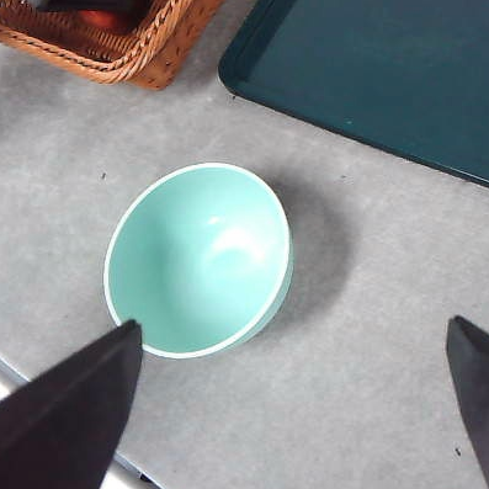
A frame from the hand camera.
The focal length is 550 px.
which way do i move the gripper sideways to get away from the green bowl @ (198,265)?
right
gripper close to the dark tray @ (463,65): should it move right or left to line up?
right
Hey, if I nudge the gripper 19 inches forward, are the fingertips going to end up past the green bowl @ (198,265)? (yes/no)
yes
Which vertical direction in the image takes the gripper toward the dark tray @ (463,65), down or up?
up
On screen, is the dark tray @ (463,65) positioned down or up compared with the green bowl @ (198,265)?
up
